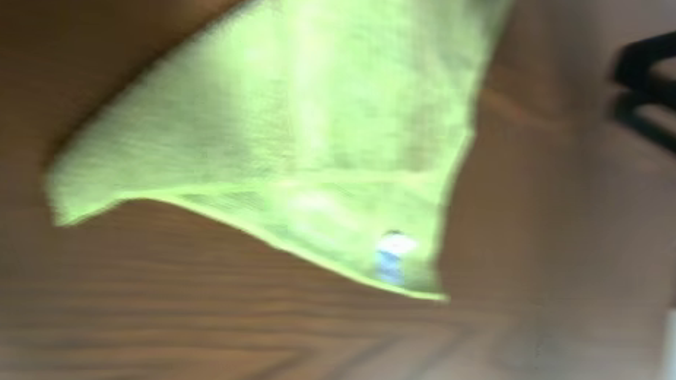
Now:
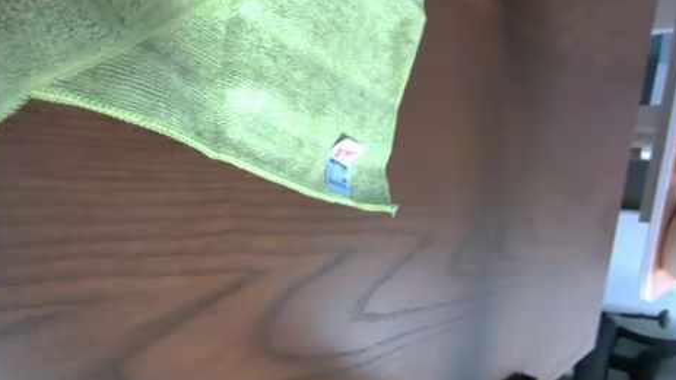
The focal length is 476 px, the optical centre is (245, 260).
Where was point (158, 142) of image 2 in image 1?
[233, 233]
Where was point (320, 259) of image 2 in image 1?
[368, 343]
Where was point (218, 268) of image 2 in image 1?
[275, 345]
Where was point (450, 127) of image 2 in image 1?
[494, 226]
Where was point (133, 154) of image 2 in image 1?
[212, 242]
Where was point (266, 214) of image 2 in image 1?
[321, 298]
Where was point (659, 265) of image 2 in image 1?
out of view
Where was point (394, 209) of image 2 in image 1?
[443, 298]
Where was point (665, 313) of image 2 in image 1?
out of view
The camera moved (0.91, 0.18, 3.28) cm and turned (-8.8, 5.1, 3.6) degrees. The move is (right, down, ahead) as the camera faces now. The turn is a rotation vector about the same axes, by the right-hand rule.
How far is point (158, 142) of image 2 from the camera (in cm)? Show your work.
Same point in image 1: (233, 233)
Lens distortion: small
Corrected for the turn = (233, 233) rotated by (8.8, -5.1, -3.6) degrees = (186, 160)
Disparity in x = 186 - 158 = 28 px
Pixels from centre = 186 - 245 = -59 px
Depth = (focal length * move right - pixels from centre * move ahead) / disparity = (476 * 0.91 - (-59) * 3.28) / 28 = (433.16 - (-193.52)) / 28 = 626.68 / 28 = 22.4 cm
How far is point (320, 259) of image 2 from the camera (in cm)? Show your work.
Same point in image 1: (368, 343)
Lens distortion: small
Corrected for the turn = (368, 343) rotated by (8.8, -5.1, -3.6) degrees = (325, 262)
Disparity in x = 325 - 320 = 5 px, too small to triangulate
Depth: about 30.9 cm
